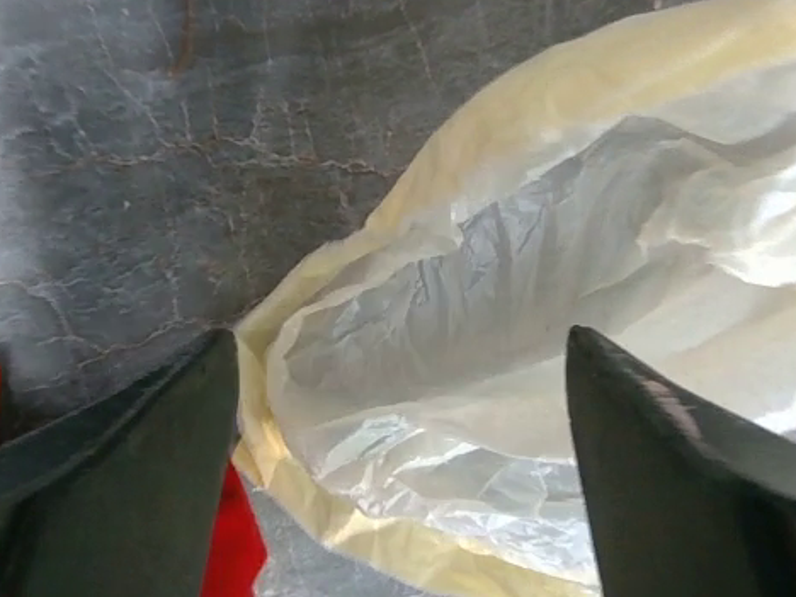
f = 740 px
Determine whether the gripper is lined up with the bag at (784, 181) to a tolerance of 0.05 m. Answer: nope
How far ahead of your fingertips is the bag at (784, 181), counting only the way the gripper faces? Measure in meters. Answer: The bag at (784, 181): 0.011 m.
